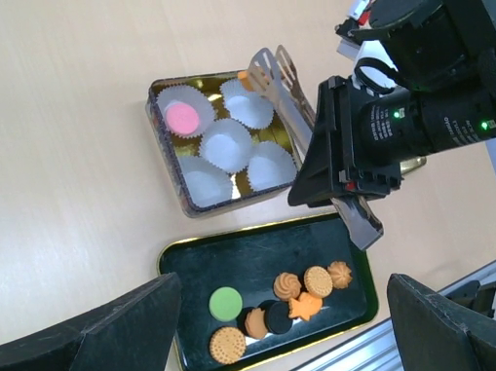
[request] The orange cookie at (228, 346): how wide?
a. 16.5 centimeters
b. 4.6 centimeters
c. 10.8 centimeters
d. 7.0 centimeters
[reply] b. 4.6 centimeters
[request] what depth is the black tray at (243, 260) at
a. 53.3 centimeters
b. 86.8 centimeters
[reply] a. 53.3 centimeters
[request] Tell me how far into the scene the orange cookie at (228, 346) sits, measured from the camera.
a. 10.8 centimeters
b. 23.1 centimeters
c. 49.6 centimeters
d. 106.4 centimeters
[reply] c. 49.6 centimeters
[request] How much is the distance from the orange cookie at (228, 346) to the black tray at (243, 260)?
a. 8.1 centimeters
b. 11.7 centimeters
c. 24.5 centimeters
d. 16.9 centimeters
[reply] b. 11.7 centimeters
